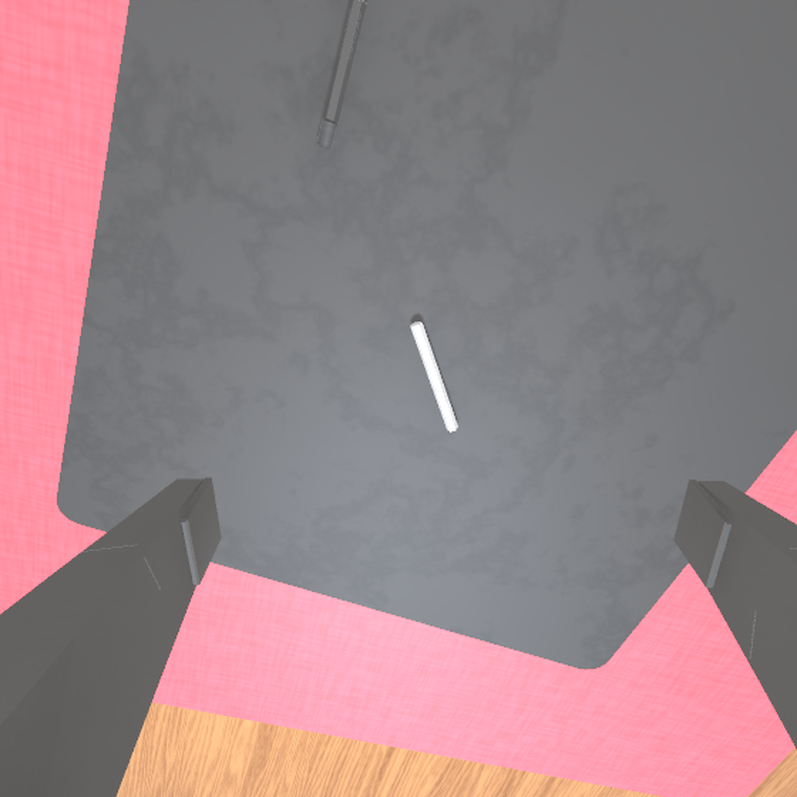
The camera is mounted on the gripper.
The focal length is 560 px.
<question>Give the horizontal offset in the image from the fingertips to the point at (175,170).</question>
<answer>12.6 centimetres left</answer>
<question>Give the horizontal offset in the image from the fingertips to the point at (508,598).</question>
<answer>7.0 centimetres right</answer>
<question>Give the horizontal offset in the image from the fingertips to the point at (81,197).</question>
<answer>17.9 centimetres left</answer>
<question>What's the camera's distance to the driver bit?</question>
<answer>33.0 centimetres</answer>
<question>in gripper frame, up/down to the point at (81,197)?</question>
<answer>4.7 centimetres up</answer>
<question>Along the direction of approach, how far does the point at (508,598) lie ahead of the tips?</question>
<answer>21.7 centimetres</answer>
